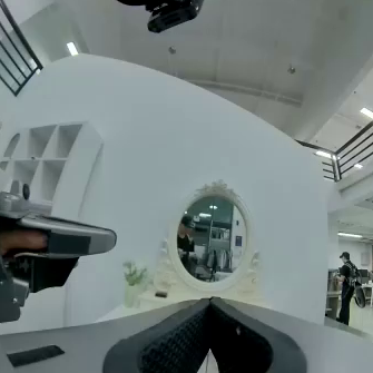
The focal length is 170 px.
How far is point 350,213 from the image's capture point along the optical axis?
257.1cm

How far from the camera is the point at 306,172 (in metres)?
1.178

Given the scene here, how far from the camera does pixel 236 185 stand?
1129 mm

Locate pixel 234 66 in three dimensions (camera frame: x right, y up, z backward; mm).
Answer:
(1158, 3216, -3991)

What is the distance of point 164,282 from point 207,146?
991mm

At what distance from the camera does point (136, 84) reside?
165.2 cm

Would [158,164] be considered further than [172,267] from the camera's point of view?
Yes

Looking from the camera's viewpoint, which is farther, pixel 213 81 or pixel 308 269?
pixel 213 81

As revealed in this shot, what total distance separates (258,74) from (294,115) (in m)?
1.690

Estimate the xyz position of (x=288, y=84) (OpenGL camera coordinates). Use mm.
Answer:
(2588, 2837, -3774)

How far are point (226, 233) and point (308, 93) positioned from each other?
489.2cm

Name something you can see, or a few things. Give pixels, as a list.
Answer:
- mirror [212,233]

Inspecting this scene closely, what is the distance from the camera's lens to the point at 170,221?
1055mm

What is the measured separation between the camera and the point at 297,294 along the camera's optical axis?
0.813 meters

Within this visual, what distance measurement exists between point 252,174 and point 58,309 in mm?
1678

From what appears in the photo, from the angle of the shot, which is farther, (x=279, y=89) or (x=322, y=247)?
(x=279, y=89)

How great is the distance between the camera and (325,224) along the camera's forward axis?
3.282 ft

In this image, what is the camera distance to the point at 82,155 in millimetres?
1186
